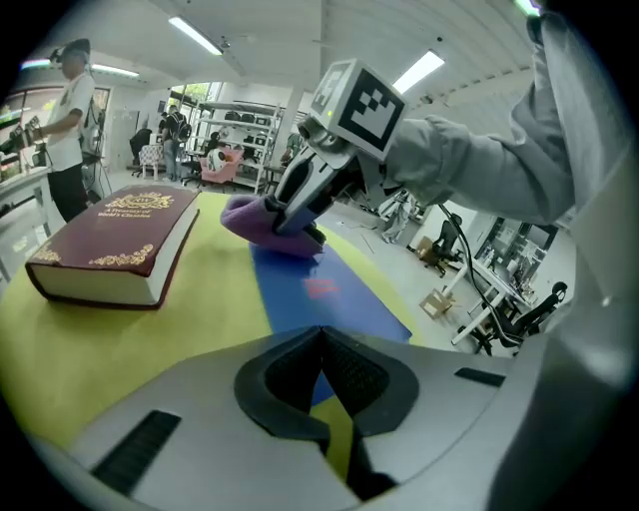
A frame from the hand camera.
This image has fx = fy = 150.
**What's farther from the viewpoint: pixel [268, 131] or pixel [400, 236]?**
Pixel [400, 236].

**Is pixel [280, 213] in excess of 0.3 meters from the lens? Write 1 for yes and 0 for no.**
0

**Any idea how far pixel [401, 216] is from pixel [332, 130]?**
4.22 meters.

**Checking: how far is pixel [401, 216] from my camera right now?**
3.63 meters.

